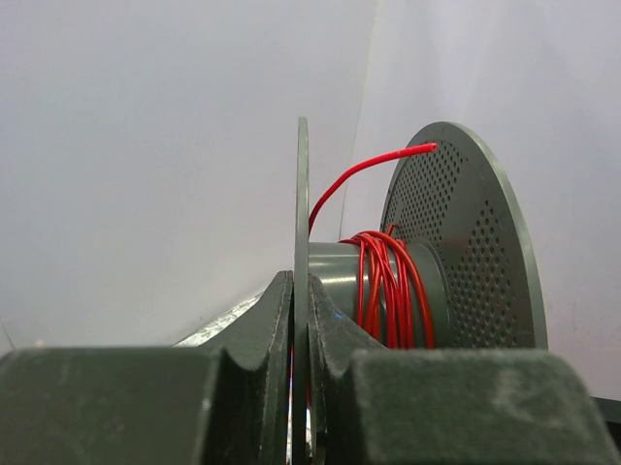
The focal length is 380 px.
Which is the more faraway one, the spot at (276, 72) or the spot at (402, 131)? The spot at (402, 131).
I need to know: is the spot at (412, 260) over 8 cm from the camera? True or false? True.
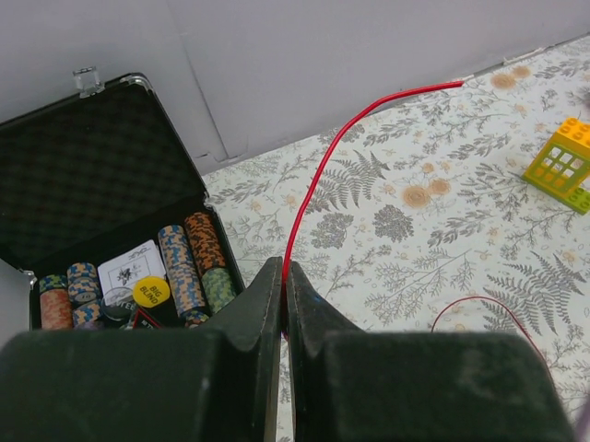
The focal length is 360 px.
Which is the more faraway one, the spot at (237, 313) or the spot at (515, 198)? The spot at (515, 198).
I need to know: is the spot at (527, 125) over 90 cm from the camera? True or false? False.
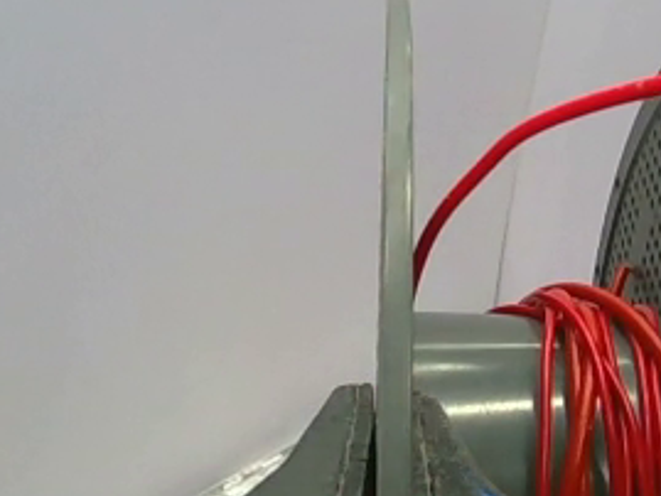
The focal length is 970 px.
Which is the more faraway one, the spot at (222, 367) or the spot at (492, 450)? The spot at (222, 367).
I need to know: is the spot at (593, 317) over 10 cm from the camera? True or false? True.
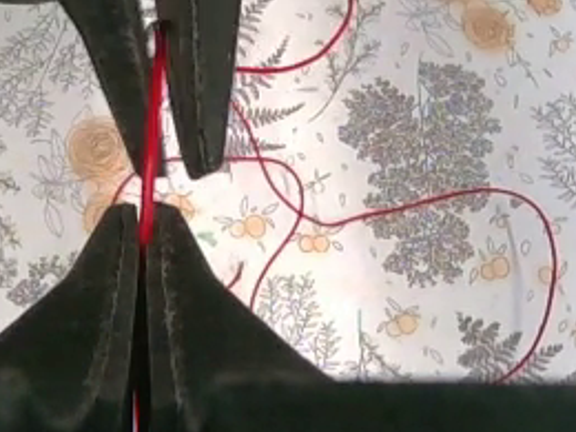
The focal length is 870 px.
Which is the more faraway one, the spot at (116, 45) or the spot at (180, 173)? The spot at (180, 173).
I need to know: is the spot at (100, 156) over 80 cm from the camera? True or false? False.
